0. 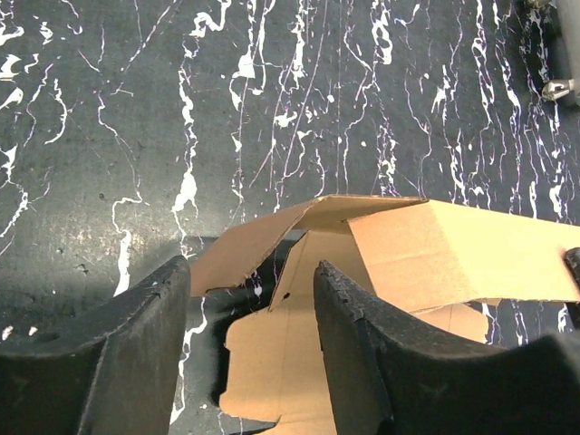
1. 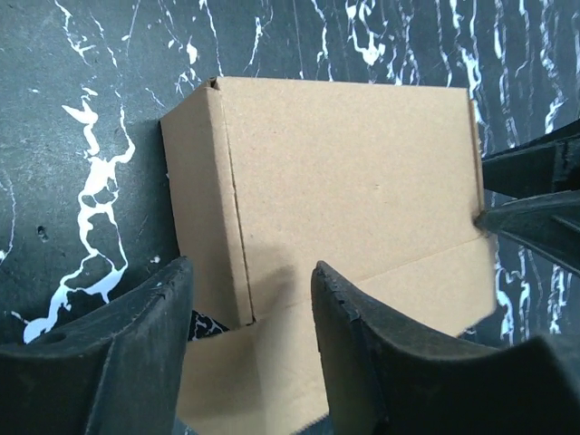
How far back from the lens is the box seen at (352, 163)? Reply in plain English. Approximately 7.1 in.
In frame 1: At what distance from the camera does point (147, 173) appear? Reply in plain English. Estimated at 6.8 in.
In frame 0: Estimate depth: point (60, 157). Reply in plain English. The camera is 8.5 in from point (60, 157).
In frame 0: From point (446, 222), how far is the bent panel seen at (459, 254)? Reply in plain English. Roughly 0.6 in.
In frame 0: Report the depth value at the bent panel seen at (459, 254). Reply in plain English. About 6.5 in from the camera.
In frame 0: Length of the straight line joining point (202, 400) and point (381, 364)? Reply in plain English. ~8.1 in
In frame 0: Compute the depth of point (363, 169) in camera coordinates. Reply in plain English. It's about 13.6 in away.
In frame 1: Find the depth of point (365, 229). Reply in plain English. I'd estimate 7.3 in.
